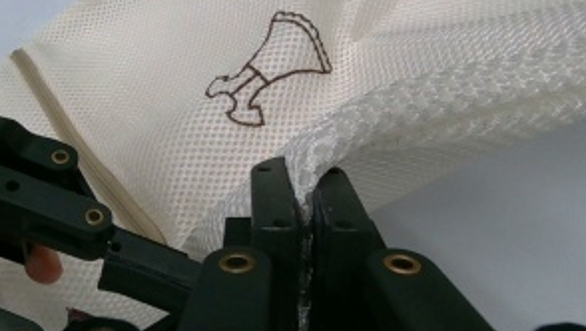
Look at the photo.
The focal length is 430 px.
Which sits further from the lens, the surface at (379,278) or the surface at (445,128)? -> The surface at (445,128)
Which sits further from the lens, the surface at (78,100) or the surface at (407,254)? -> The surface at (78,100)
Tell me how far into the scene the surface at (112,174) sits, measured from the camera. -> Roughly 24.9 cm
Estimate the distance from the camera to the surface at (353,72). -> Roughly 25.1 cm
please estimate depth for the surface at (152,194) -> Roughly 23.5 cm
how far away is the surface at (112,174) from the surface at (152,194) -> Roughly 3.5 cm
Tell me the distance between the surface at (78,100) and the surface at (379,278). -> Roughly 27.7 cm
